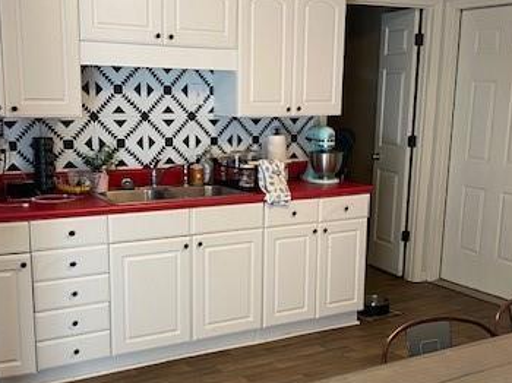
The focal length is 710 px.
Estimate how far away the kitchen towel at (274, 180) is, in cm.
402.3
